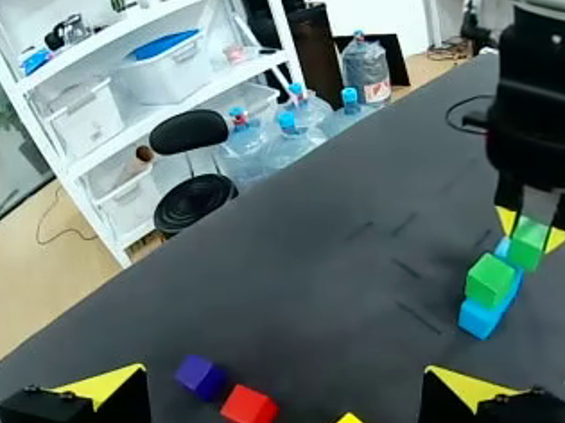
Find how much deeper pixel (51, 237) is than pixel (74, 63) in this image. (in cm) about 62 centimeters
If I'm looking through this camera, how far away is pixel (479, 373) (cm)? about 26 centimeters
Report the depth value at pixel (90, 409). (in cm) about 7 centimeters
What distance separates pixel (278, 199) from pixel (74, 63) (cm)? about 153 centimeters
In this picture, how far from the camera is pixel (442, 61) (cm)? about 243 centimeters
